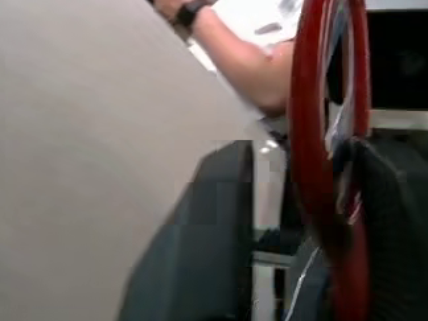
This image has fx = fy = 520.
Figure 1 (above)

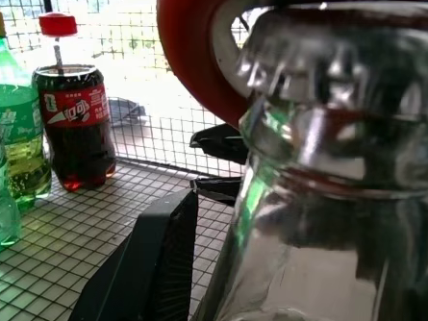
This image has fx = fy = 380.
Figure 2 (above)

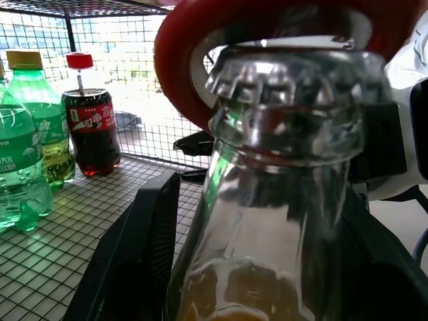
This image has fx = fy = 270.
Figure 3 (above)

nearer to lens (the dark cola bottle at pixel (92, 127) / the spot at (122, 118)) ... The dark cola bottle at pixel (92, 127)
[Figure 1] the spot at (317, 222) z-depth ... 8.4 cm
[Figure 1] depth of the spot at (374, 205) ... 8.0 cm
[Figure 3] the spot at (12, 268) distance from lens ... 21.8 cm
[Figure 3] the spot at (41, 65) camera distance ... 28.2 cm
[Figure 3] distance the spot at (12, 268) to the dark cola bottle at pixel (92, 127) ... 17.6 cm
